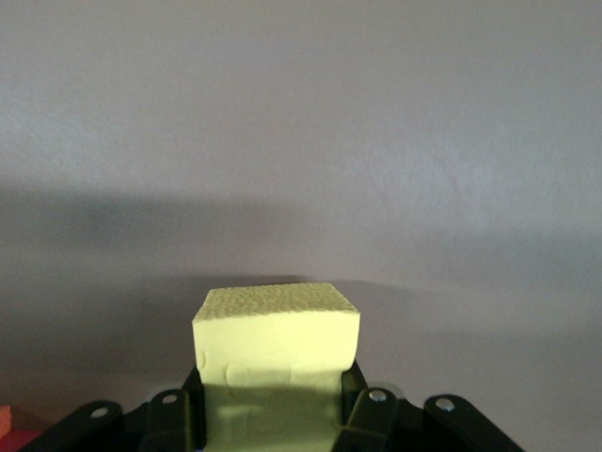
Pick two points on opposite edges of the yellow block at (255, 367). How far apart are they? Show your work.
True span ≈ 5.3 cm
Edges: (198, 367), (348, 367)
Apparent span = 348 − 198 = 150 px
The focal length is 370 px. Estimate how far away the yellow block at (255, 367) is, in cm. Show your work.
Distance = focal length × true span ÷ apparent span = 370 × 5.3 ÷ 150 = 13.1 cm
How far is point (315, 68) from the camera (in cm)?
20.1
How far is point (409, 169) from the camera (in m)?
0.206
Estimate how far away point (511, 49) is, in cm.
20.1
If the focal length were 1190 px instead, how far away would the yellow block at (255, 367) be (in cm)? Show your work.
Distance = focal length × true span ÷ apparent span = 1190 × 5.3 ÷ 150 = 42.0 cm
